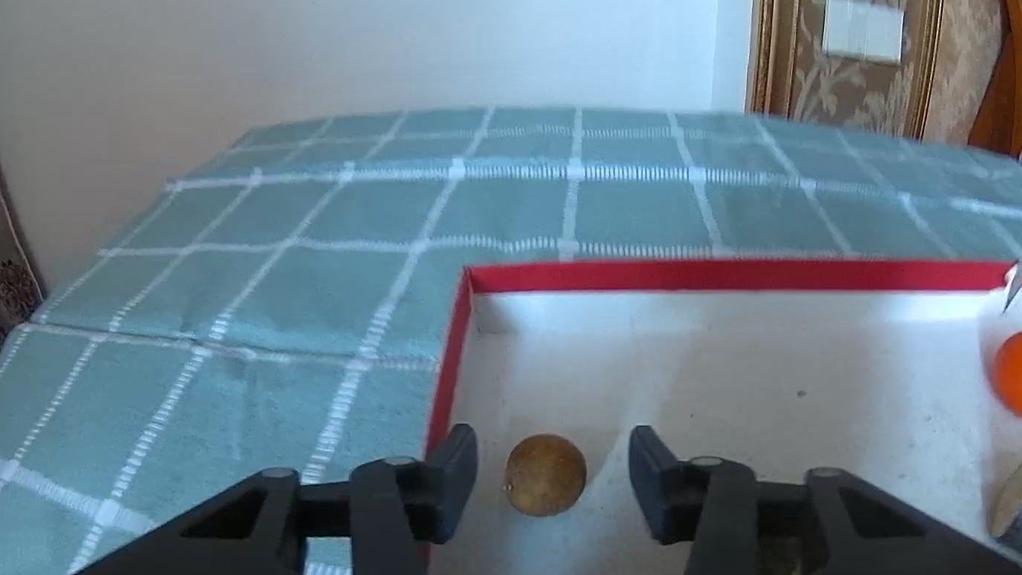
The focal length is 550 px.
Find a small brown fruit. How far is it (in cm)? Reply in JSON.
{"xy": [546, 474], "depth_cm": 16.2}
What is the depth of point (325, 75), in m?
0.656
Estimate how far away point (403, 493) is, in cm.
9.7
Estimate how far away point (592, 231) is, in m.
0.328
